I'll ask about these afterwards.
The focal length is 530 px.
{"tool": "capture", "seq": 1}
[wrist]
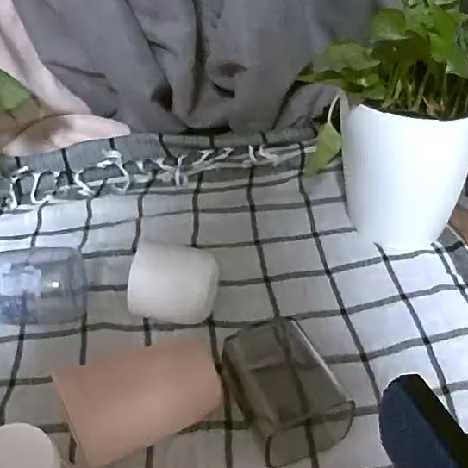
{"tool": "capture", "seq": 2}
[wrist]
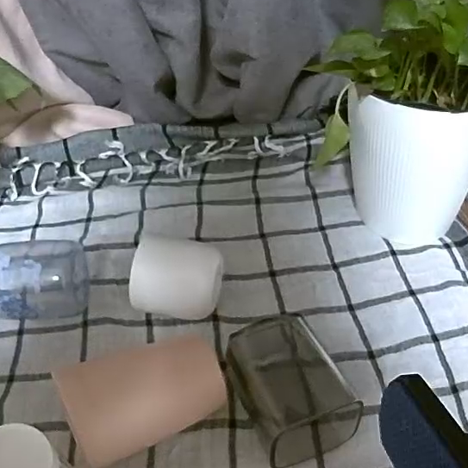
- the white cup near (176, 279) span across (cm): 7
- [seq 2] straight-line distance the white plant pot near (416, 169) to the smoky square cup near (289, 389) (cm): 23
